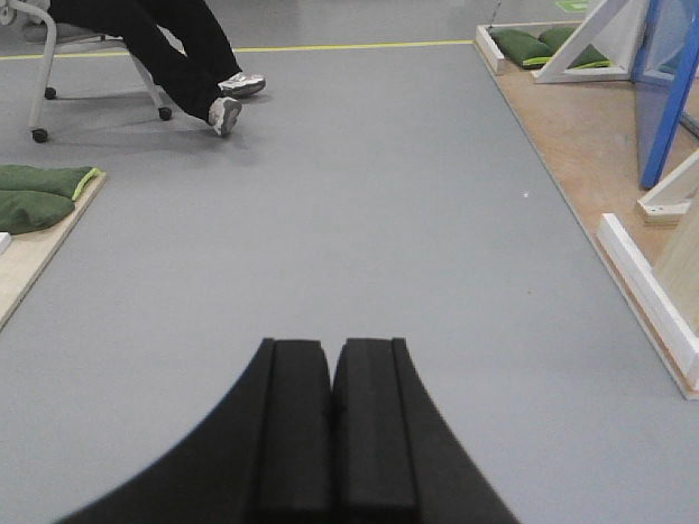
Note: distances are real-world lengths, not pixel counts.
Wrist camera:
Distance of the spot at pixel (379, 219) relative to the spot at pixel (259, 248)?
0.38 m
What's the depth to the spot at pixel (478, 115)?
2.28 m
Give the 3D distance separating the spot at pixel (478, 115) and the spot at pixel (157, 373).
1.63 m
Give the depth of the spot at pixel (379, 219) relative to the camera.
1.71 m
